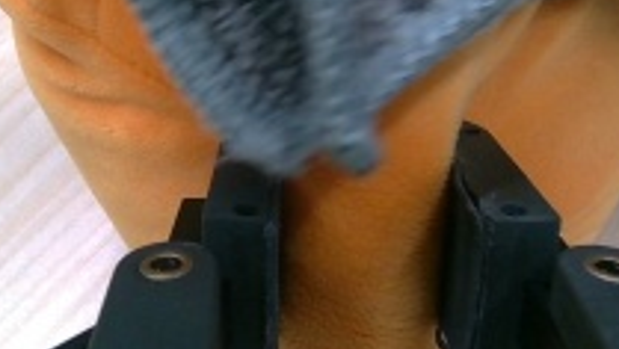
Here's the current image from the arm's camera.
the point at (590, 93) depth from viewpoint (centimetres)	10.3
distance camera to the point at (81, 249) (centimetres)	17.2
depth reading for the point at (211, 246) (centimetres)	7.4
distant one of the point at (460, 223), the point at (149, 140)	point at (149, 140)
